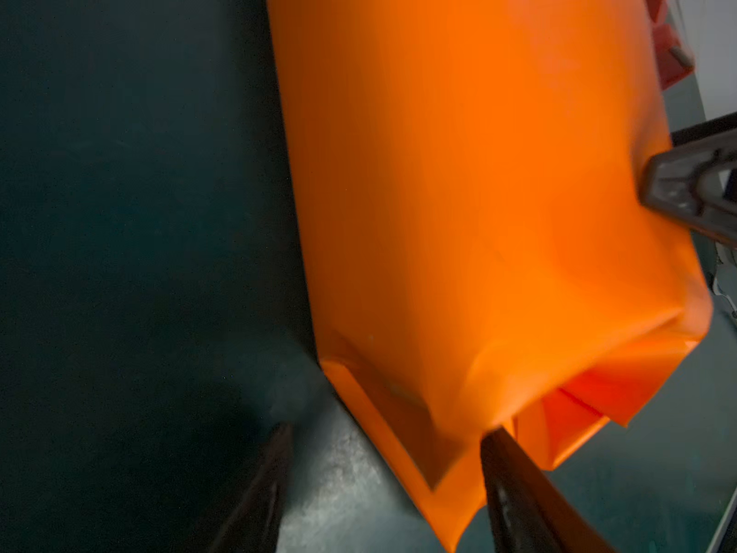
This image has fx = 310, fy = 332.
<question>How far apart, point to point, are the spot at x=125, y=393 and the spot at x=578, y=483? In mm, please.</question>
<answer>236</answer>
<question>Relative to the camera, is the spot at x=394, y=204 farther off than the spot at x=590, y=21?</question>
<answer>no</answer>
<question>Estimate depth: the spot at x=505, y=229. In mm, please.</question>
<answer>61</answer>
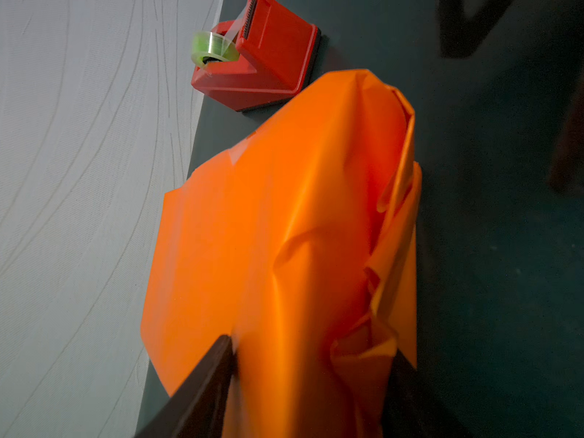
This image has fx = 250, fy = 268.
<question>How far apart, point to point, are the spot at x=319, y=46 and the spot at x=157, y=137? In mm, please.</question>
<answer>371</answer>
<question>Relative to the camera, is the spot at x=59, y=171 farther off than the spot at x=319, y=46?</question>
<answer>yes</answer>
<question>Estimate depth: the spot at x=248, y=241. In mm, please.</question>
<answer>95</answer>
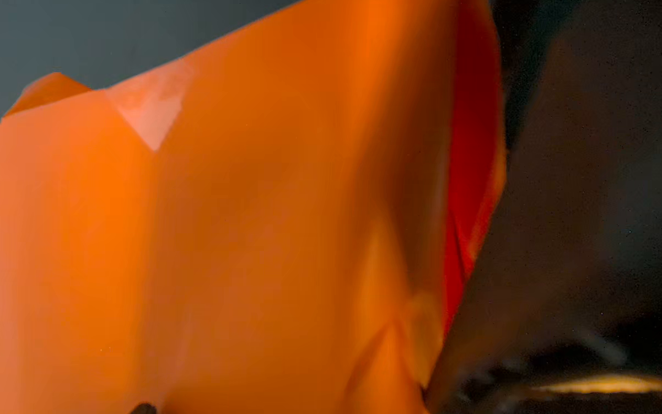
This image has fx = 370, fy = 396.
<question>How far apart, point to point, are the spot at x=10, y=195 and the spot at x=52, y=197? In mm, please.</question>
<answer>25</answer>
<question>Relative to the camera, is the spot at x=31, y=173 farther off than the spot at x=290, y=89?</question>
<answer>yes</answer>
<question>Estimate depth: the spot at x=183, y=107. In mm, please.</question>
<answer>82</answer>
